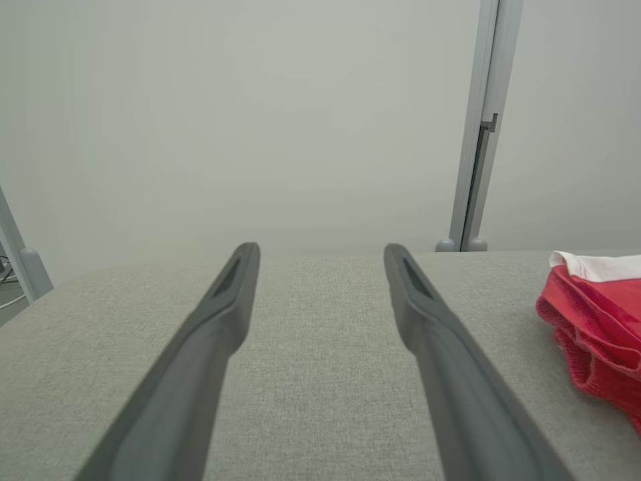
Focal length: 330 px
<question>I'd like the distance from the camera to the spot at pixel 564,424.</question>
<answer>0.199 metres</answer>
<question>What margin of depth does the spot at pixel 2,262 have over the spot at pixel 463,361?</question>
<answer>1.063 metres</answer>
<question>Say the depth of the spot at pixel 354,155.</question>
<answer>0.638 metres</answer>
